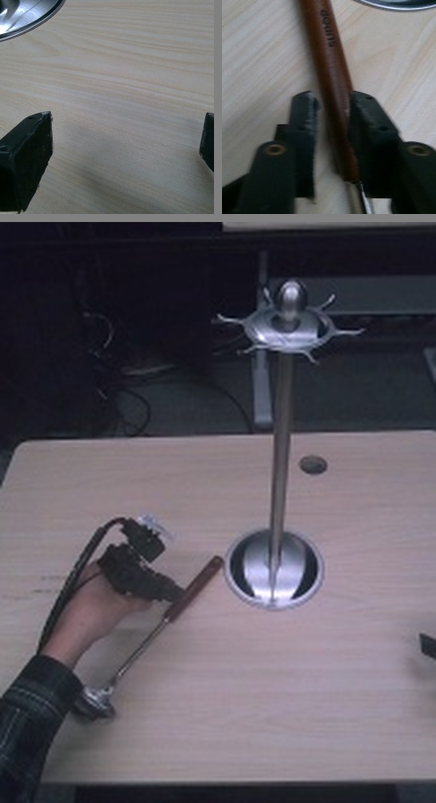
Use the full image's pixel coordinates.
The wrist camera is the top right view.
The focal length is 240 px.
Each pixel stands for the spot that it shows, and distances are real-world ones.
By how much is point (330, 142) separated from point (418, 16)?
10.3 centimetres

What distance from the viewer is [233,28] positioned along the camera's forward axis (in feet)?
0.443

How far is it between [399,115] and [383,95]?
0.050 ft

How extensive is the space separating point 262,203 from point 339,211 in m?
0.090

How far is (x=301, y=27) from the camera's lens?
0.144m

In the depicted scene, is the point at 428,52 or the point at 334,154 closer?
the point at 334,154

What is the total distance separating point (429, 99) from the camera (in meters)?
0.155

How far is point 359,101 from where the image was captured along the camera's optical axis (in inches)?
3.69

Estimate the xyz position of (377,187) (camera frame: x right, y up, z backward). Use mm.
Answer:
(16, -26, -82)

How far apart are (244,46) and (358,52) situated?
0.068m

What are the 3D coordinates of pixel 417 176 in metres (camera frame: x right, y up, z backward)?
(0.022, -0.017, -0.062)

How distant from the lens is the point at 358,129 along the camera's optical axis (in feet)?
0.294

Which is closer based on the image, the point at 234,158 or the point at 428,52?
the point at 234,158

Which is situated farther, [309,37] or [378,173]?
[309,37]

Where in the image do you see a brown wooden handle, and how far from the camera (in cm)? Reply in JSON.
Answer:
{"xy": [325, 34], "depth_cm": 13.4}

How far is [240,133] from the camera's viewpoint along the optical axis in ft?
0.420

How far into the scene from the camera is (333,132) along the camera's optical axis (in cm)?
11.7

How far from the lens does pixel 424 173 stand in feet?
0.209
